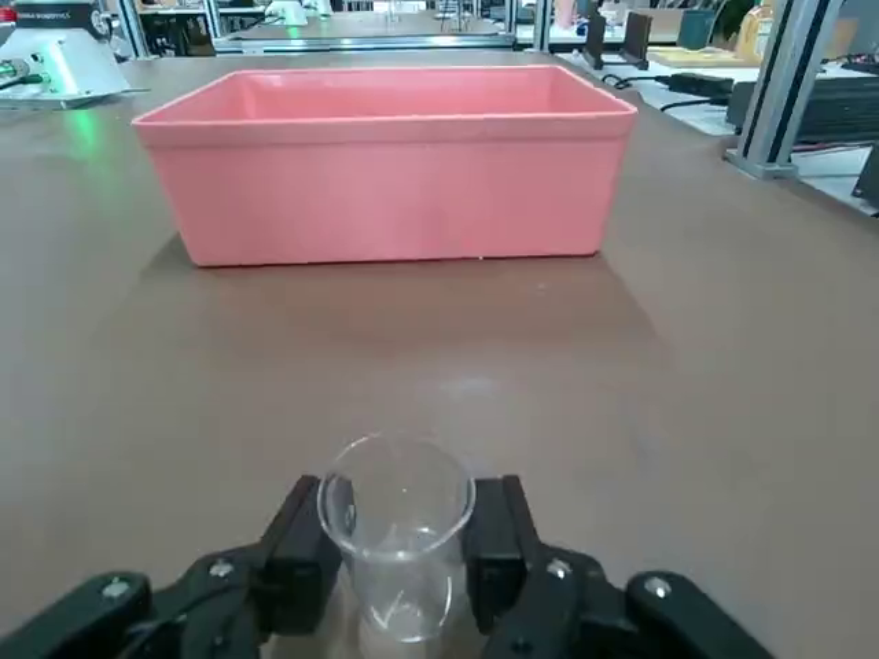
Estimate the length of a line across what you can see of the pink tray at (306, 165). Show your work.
Physical size ≈ 30.0 cm
Opposite edges: (157, 171), (622, 156)
Size in the image = √((622 − 157)² + (171 − 156)²) = 465 px
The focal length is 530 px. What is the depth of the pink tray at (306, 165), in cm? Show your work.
Depth = focal length × physical size / size in the image = 530 × 30.0 / 465 = 34.2 cm
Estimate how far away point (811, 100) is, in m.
0.65
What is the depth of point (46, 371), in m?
0.28
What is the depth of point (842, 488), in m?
0.21
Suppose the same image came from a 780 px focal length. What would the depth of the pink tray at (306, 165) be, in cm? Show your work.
Depth = focal length × physical size / size in the image = 780 × 30.0 / 465 = 50.3 cm
